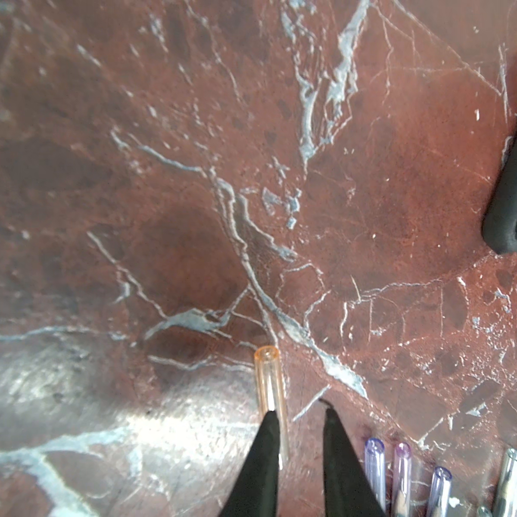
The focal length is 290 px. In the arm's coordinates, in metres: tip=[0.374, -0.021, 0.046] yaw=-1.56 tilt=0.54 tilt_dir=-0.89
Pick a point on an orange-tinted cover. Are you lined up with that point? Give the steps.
Orange-tinted cover: pixel (269, 380)
Where the gripper would land: (274, 382)
Offset right in the picture ≈ -0.002 m
Offset up in the picture ≈ 0.001 m
Picture right, in the arm's axes = (cos(yaw), sin(yaw)) = (cos(-1.56), sin(-1.56)) = (0.011, -1.000)
Picture up, in the arm's axes = (-sin(yaw), cos(yaw)) = (1.000, 0.011)
Move = offset right × picture right + offset up × picture up = -0.002 × (0.011, -1.000) + 0.001 × (1.000, 0.011) = (0.001, 0.002) m
Goal = tip + move = (0.374, -0.021) + (0.001, 0.002) = (0.375, -0.019) m
Length of the move = √(0.001² + 0.002²) = 0.002 m
Lined up (within 0.02 m)? 0.002 < 0.02, so yes
